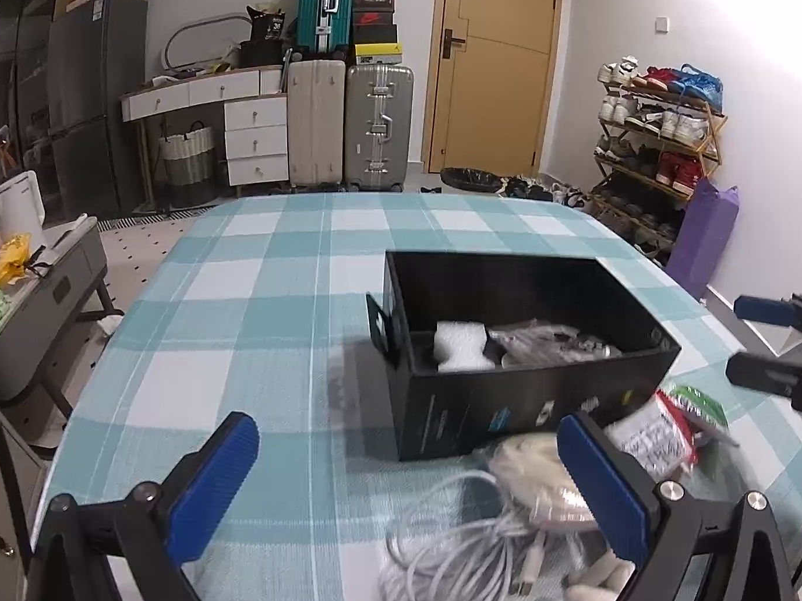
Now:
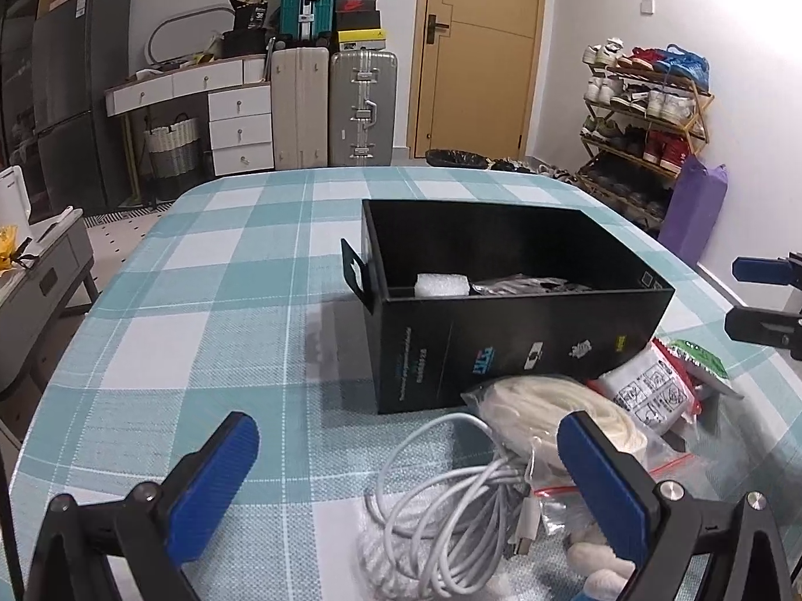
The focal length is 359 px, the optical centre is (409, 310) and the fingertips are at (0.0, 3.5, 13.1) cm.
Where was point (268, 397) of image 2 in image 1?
[294, 443]
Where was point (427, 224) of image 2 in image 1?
[449, 273]
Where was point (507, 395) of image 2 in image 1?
[515, 454]
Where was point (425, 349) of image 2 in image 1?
[446, 410]
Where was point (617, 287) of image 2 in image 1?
[626, 348]
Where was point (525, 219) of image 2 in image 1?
[543, 268]
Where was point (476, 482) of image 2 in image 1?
[489, 534]
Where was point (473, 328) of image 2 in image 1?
[492, 394]
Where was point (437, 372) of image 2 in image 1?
[455, 430]
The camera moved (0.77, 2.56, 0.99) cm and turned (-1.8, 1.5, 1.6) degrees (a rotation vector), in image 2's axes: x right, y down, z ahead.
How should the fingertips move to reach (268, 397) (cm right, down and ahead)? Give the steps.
In image 1: (294, 443)
Lens distortion: too large to triangulate
Estimated depth: about 18.4 cm
Right of the camera: about -7.8 cm
Down from the camera: about 4.8 cm
From the fingertips = (right, down, depth) - fingertips = (-7.8, 4.8, 18.4) - (0.0, 3.5, 13.1) = (-7.8, 1.3, 5.3) cm
Would the fingertips close on that exact spot? no
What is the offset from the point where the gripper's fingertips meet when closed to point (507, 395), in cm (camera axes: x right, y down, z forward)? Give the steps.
In image 1: (515, 454)
Lens distortion: too large to triangulate
Estimated depth: about 14.7 cm
Right of the camera: about 4.2 cm
Down from the camera: about 3.6 cm
From the fingertips = (right, down, depth) - fingertips = (4.2, 3.6, 14.7) - (0.0, 3.5, 13.1) = (4.2, 0.1, 1.6) cm
Would the fingertips close on that exact spot? maybe
